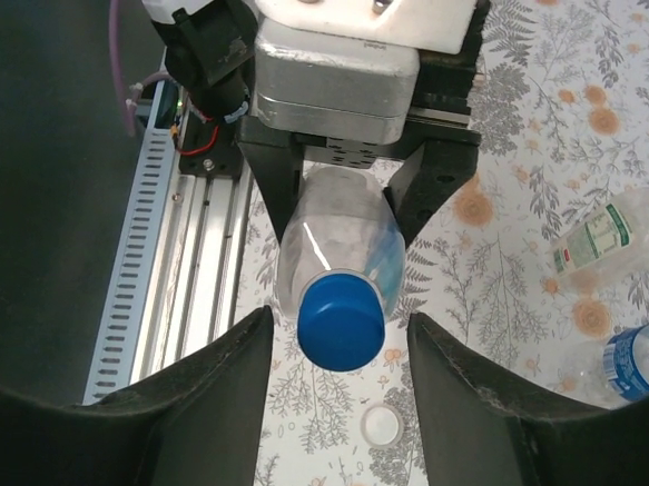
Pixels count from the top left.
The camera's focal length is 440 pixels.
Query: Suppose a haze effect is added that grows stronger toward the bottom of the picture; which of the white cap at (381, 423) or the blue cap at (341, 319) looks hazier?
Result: the white cap
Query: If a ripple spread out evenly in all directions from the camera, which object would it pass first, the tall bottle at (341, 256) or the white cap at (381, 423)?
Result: the tall bottle
